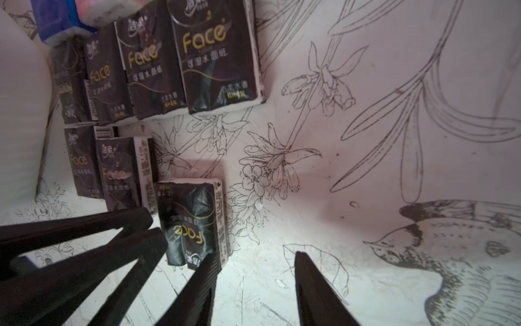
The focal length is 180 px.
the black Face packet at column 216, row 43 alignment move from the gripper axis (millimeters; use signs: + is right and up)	(-23, +96)
